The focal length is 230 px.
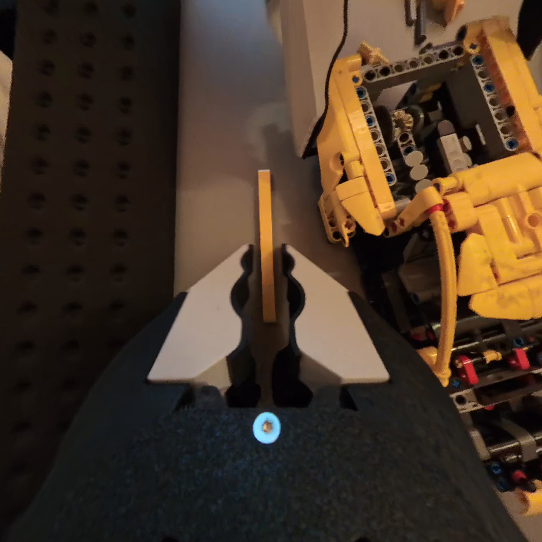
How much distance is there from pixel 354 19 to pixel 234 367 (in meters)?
0.25

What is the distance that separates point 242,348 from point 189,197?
12.7cm

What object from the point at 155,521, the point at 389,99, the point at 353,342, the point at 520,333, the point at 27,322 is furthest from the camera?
the point at 389,99

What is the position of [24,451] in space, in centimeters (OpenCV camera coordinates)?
(-13.9, 10.2, 12.8)

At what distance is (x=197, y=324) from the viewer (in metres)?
0.08

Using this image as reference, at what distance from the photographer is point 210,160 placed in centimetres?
16.2

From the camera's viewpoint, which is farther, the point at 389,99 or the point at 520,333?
the point at 389,99

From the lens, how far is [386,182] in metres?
0.11

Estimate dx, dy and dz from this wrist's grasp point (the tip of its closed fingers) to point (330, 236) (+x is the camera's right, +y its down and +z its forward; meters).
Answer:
(0.038, -0.006, -0.010)

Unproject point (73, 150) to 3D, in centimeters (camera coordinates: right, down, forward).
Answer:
(-12.3, -7.5, 14.2)

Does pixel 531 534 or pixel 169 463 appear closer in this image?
pixel 169 463

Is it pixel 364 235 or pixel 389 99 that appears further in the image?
pixel 389 99

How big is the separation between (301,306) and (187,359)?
4.4 centimetres

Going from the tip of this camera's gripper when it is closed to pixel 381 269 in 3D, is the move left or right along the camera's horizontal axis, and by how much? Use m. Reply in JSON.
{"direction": "right", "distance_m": 0.067}

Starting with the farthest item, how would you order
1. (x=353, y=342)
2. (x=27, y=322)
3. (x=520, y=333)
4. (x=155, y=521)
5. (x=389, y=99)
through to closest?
(x=389, y=99), (x=27, y=322), (x=520, y=333), (x=353, y=342), (x=155, y=521)

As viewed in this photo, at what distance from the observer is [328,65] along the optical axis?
94 millimetres

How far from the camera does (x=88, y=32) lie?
0.483 feet

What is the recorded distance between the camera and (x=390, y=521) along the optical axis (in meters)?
0.04

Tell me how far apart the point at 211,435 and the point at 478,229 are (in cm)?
11.5

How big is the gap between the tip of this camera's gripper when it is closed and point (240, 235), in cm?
2.3

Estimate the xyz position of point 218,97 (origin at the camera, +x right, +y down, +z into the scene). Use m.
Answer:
(-0.038, -0.127, 0.166)

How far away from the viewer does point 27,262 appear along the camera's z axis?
137mm

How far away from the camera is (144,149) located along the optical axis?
14.5 centimetres

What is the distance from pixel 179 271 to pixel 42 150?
0.363 feet

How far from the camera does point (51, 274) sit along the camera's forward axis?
5.36 inches

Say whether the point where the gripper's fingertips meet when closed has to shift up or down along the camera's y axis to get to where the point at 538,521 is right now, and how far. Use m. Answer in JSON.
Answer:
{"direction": "down", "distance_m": 0.168}

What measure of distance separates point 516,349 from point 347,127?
0.444ft
